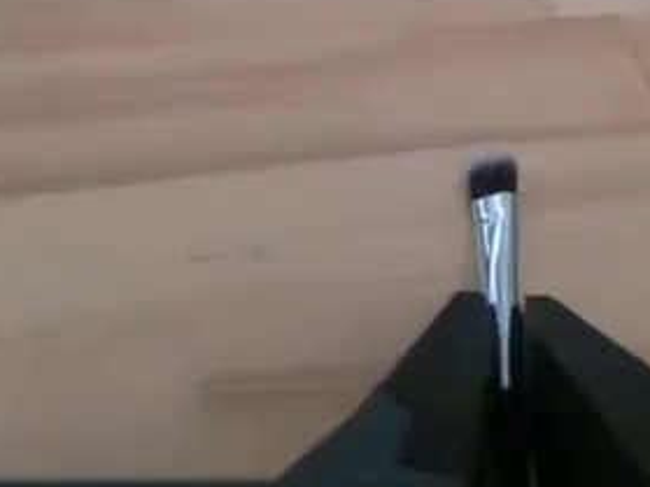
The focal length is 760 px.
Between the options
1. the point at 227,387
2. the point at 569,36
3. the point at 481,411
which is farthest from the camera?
the point at 569,36

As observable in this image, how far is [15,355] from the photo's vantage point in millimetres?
97

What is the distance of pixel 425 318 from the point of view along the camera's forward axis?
0.329 ft

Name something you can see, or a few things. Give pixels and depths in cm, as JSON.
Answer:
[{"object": "thin brush", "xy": [495, 255], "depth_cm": 10.4}]

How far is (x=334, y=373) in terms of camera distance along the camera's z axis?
97 mm

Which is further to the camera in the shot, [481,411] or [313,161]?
[313,161]

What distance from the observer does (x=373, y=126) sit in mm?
110

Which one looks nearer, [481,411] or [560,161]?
[481,411]

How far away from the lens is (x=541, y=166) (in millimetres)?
108

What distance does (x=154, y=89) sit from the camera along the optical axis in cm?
11.1

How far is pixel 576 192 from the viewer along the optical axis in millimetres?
107

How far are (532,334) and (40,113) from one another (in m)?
0.072

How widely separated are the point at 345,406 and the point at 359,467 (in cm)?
3.4

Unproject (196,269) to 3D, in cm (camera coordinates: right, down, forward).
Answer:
(-1.6, 0.3, 10.1)

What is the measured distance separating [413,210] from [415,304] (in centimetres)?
1.3

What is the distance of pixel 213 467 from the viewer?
0.093 metres

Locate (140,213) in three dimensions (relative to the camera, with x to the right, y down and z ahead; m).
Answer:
(-0.024, -0.004, 0.104)

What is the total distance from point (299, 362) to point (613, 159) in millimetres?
55
